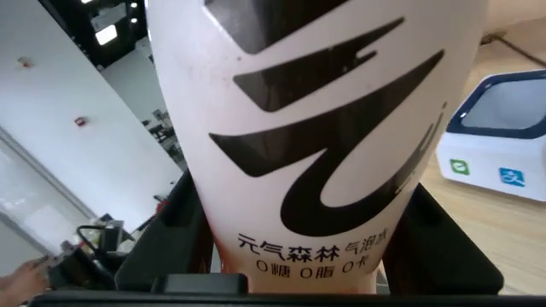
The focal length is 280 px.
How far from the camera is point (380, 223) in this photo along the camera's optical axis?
2.75 inches

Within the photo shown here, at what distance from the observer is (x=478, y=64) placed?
478mm

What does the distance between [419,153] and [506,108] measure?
285 mm

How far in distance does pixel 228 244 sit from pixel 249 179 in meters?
0.029

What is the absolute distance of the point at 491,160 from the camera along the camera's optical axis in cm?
25.7

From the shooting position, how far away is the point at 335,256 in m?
0.072

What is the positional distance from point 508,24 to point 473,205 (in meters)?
0.455

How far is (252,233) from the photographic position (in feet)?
0.230

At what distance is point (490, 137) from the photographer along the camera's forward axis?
252mm

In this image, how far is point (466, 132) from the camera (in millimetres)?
276

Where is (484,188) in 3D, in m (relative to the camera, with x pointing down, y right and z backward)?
(0.034, 0.216, -0.281)

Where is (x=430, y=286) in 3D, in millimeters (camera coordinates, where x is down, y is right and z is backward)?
(32, 38, -67)

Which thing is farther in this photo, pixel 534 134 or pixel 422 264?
pixel 534 134

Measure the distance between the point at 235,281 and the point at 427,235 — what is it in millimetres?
53

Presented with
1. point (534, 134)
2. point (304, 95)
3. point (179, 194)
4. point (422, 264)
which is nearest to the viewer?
point (304, 95)

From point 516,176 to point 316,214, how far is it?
0.888 ft

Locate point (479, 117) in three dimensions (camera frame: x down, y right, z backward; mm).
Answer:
(-37, 210, -280)

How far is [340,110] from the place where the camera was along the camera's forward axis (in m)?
0.049

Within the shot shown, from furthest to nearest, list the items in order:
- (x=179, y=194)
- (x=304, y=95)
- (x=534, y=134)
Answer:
1. (x=534, y=134)
2. (x=179, y=194)
3. (x=304, y=95)

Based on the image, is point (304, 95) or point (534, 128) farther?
point (534, 128)

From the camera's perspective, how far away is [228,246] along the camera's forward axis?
0.262 ft

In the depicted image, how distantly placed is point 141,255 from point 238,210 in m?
0.028

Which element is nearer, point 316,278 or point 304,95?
point 304,95
